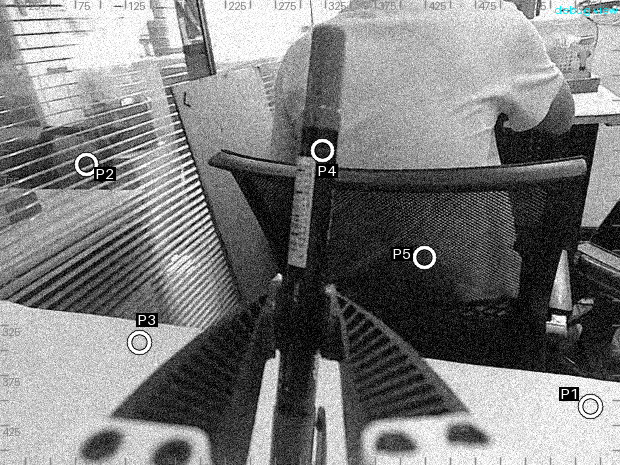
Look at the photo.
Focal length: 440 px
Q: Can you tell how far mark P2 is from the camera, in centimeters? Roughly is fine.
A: ~91 centimeters
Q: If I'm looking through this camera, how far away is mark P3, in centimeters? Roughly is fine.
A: ~52 centimeters
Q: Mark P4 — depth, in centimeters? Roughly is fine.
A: ~14 centimeters
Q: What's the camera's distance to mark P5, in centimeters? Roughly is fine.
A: ~61 centimeters
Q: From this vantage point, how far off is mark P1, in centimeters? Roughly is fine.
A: ~40 centimeters
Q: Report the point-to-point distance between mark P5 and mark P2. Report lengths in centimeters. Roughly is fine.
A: ~71 centimeters
